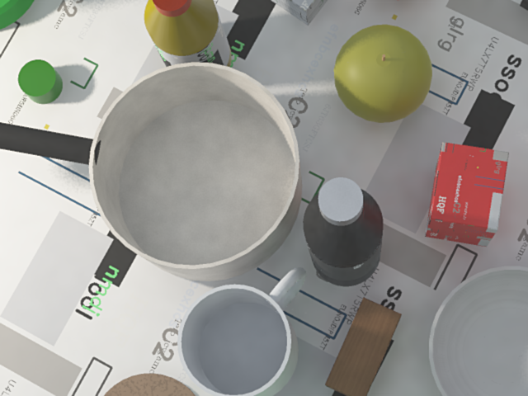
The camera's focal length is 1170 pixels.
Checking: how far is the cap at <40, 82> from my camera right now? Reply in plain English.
From the lens, the cap at <40, 82> is about 1.032 m away.
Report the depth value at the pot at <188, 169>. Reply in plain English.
Seen from the camera, the pot at <188, 169> lies at a depth of 1.027 m.
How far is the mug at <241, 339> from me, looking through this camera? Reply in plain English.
The mug at <241, 339> sits 0.993 m from the camera.
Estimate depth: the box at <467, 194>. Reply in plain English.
From the lens, the box at <467, 194> is about 0.920 m away.
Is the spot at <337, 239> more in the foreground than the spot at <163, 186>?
yep
